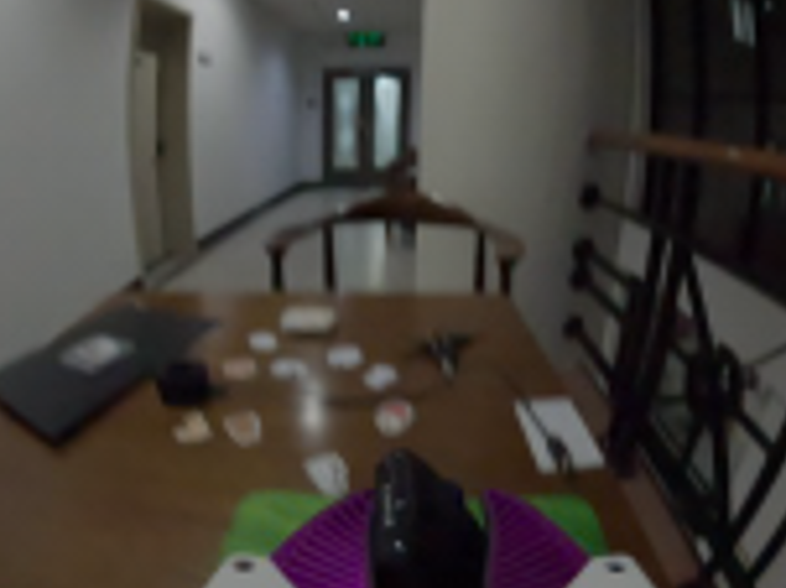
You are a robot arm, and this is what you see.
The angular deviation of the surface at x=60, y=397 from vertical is 90 deg.
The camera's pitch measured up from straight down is 70 deg.
